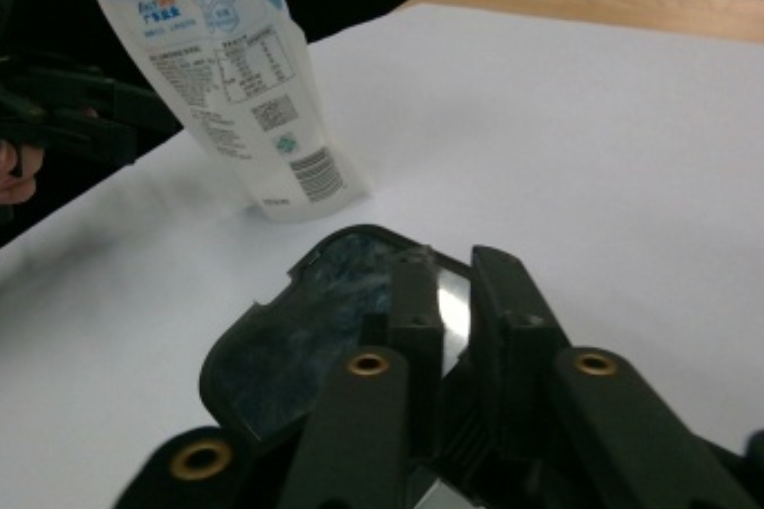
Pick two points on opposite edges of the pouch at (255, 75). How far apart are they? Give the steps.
Real size ≈ 7.7 cm
Edges: (183, 124), (306, 42)
Size in pixels = sqrt((306 - 183)^2 + (124 - 42)^2) = 148 px
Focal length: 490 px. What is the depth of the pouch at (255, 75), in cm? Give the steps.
Distance = focal length * real size / size in pixels = 490 * 7.7 / 148 = 25.5 cm
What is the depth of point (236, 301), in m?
0.283
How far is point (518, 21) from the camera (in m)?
0.410
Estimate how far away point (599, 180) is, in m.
0.258
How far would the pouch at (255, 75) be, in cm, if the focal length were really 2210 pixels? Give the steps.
Distance = focal length * real size / size in pixels = 2210 * 7.7 / 148 = 115.0 cm
